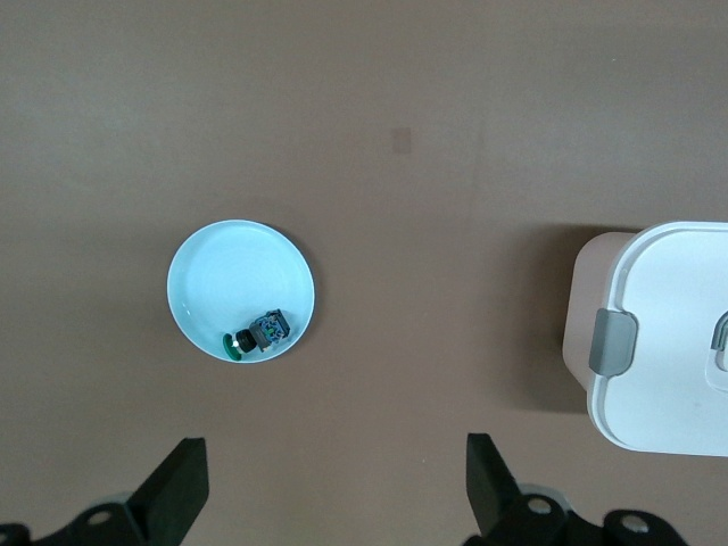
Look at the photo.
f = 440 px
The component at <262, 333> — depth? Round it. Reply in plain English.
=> The distance from the camera to the component at <262, 333> is 55 centimeters.
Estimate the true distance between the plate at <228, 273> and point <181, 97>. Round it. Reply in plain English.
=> As the crow flies, the plate at <228, 273> to point <181, 97> is 22 centimeters.
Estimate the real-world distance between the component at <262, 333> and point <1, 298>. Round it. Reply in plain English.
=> Measured in 3D, the distance from the component at <262, 333> to point <1, 298> is 35 centimeters.
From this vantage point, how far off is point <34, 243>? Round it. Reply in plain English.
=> The estimated depth of point <34, 243> from the camera is 56 centimeters.
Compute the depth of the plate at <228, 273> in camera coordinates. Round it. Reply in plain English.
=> The plate at <228, 273> has a depth from the camera of 56 centimeters.
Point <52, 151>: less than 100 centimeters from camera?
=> yep
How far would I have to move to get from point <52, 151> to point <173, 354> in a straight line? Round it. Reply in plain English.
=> Measured in 3D, the distance from point <52, 151> to point <173, 354> is 29 centimeters.
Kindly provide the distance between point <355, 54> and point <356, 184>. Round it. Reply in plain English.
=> Going straight from point <355, 54> to point <356, 184> covers 15 centimeters.
